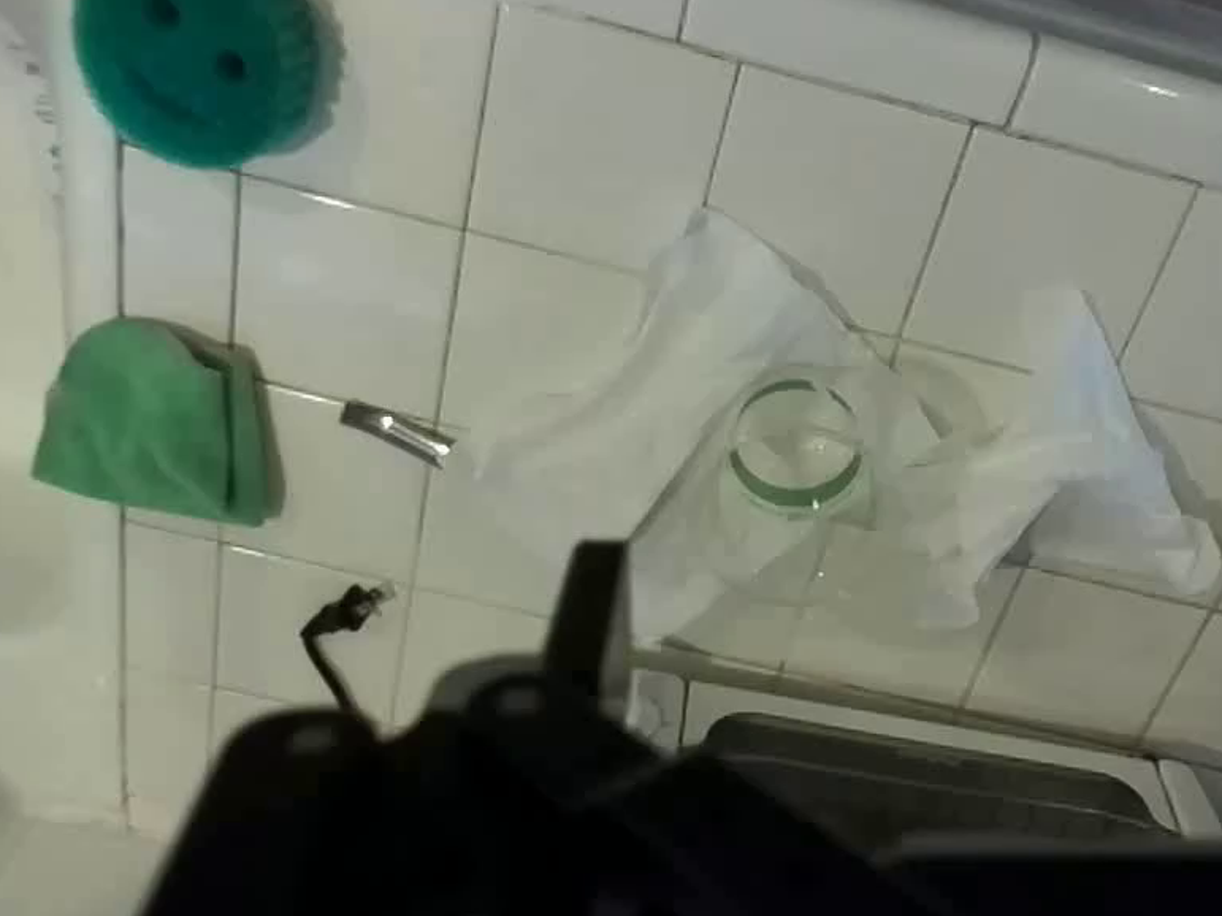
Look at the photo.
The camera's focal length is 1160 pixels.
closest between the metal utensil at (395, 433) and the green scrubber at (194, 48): green scrubber
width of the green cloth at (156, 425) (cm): 12
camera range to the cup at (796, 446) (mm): 618
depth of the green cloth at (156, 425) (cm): 61
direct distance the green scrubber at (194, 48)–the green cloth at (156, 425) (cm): 20
